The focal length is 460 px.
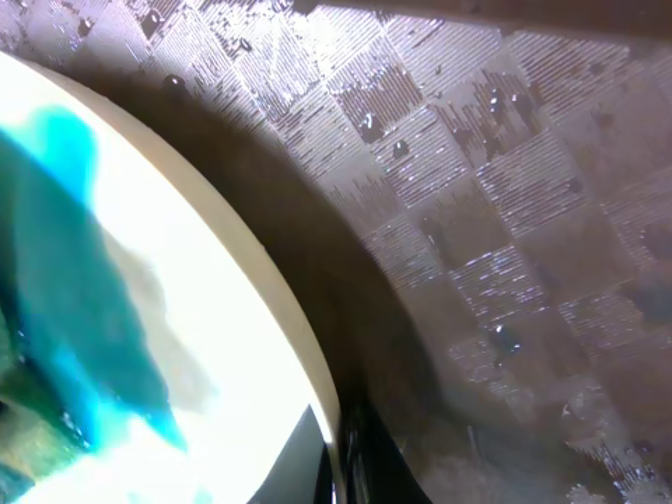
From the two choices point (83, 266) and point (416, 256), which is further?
point (83, 266)

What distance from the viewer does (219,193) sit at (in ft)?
0.295

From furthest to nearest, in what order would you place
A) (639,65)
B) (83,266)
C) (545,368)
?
(83,266), (545,368), (639,65)

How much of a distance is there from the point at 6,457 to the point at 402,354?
0.134 metres

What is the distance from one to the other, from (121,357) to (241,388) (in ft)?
0.122

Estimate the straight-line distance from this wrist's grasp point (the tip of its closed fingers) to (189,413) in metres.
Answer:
0.042

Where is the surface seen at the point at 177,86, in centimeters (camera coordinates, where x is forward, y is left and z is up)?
(8.7, 3.0, 3.2)

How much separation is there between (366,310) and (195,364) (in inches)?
1.77

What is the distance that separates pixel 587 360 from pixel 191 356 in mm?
81

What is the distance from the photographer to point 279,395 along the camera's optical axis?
98 millimetres

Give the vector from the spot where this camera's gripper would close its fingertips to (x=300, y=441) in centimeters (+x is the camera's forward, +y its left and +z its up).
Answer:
(-2.4, 0.6, 0.5)

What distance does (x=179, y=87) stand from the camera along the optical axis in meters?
0.087

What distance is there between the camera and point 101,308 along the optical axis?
0.113 meters

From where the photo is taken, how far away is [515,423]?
0.083 meters

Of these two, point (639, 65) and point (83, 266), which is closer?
point (639, 65)

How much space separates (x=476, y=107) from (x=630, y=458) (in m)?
0.065

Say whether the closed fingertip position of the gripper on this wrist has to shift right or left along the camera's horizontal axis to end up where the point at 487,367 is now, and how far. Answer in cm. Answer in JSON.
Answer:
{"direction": "right", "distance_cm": 2.7}

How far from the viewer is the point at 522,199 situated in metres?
0.069

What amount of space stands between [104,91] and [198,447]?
0.087 meters

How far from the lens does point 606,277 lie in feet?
0.222

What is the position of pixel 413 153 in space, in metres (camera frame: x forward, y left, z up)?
(0.073, -0.013, 0.016)

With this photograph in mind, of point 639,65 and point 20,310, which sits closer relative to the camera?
point 639,65

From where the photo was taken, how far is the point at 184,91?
0.087m

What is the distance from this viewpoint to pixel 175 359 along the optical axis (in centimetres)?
10.8

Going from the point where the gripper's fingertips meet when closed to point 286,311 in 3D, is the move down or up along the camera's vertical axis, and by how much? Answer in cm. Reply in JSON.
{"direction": "up", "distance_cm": 2.4}

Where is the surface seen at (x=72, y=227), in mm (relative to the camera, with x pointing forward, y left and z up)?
(106, 62, 6)

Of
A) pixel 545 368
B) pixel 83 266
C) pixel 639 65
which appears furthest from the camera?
pixel 83 266
